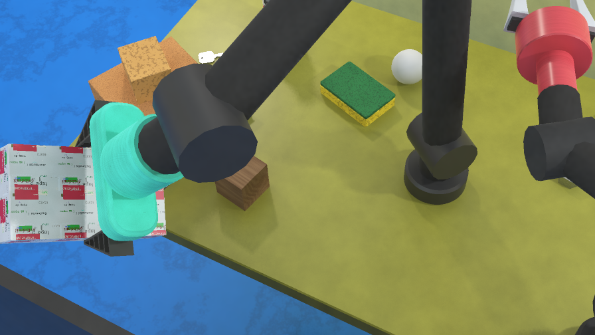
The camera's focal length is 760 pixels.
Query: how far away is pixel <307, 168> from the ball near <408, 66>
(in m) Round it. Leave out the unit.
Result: 0.2
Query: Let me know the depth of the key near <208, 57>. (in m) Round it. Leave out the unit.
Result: 1.3
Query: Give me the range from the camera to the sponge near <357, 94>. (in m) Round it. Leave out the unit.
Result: 1.2
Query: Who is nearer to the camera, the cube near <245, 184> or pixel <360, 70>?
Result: cube near <245, 184>
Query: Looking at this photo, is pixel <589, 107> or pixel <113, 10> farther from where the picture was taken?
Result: pixel <113, 10>
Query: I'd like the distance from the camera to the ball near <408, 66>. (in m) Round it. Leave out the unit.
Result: 1.2
